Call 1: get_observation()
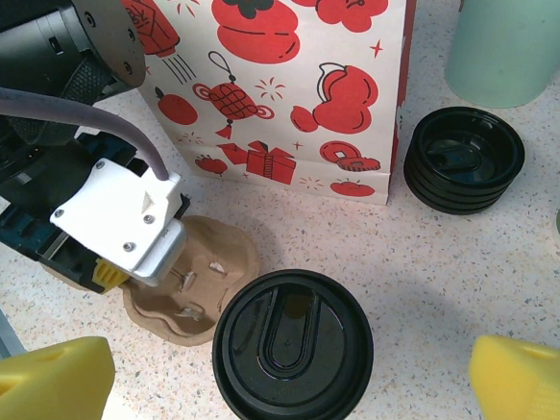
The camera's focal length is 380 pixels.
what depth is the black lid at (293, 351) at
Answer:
19.5 cm
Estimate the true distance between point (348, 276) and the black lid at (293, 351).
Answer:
14.8 cm
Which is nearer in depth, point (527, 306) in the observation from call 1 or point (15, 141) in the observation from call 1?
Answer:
point (15, 141) in the observation from call 1
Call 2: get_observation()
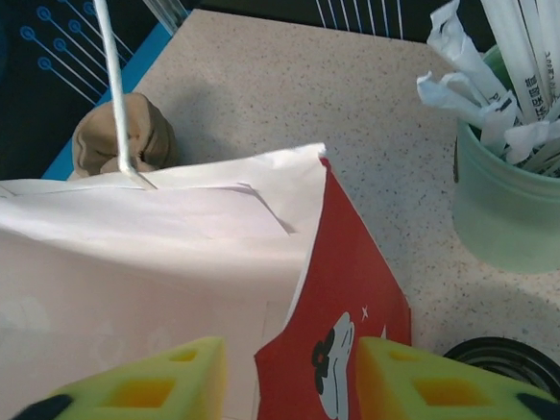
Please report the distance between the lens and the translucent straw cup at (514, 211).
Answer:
21.8 cm
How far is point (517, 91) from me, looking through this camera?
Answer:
21.5 cm
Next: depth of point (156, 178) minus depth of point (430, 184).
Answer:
-23.7 cm
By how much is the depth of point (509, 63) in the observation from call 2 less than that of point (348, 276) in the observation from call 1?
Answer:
11.9 cm
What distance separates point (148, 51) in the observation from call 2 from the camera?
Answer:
67.6 cm
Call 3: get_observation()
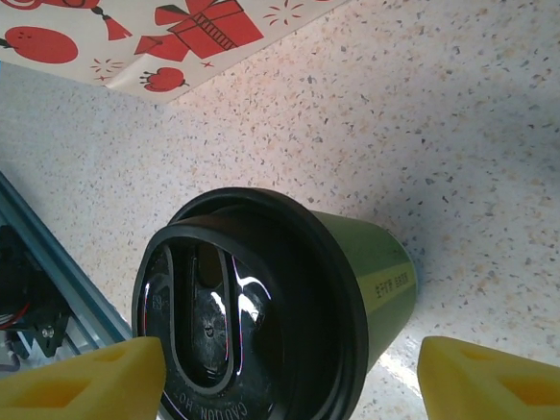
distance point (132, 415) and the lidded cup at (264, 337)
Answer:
3.6 cm
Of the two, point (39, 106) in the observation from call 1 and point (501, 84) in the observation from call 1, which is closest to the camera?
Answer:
point (39, 106) in the observation from call 1
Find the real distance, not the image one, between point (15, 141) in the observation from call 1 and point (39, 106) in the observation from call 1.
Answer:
10.8 cm
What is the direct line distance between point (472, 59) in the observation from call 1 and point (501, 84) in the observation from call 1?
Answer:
3.9 cm
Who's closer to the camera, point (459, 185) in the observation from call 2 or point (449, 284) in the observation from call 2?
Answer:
point (459, 185) in the observation from call 2
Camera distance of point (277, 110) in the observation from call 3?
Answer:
24.7 cm
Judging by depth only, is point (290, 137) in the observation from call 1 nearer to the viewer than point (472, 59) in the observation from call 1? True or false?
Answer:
true
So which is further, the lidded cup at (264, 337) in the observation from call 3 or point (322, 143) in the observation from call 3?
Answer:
point (322, 143) in the observation from call 3
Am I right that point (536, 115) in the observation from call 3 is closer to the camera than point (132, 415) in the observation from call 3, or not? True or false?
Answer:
false
